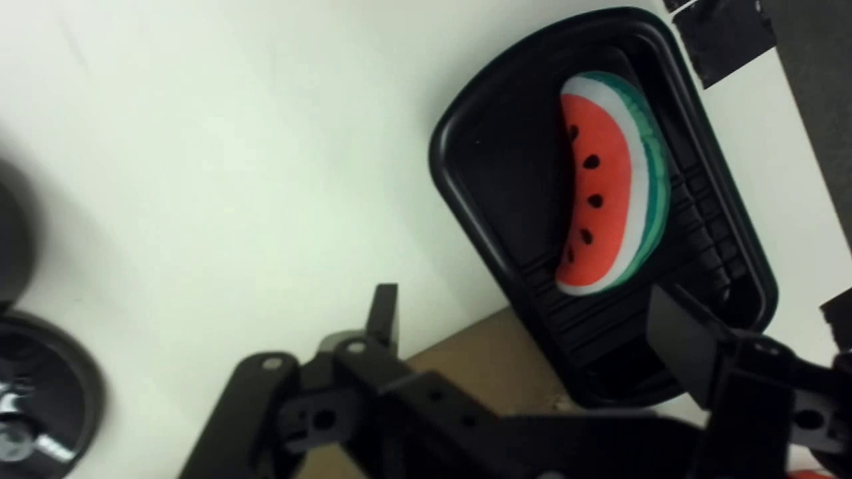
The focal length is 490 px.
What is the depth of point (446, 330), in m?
0.34
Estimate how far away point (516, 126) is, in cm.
29.3
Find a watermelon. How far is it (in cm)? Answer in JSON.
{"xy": [612, 193], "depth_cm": 27.6}
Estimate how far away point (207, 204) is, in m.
0.30
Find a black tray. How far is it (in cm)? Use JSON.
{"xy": [513, 165], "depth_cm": 30.1}
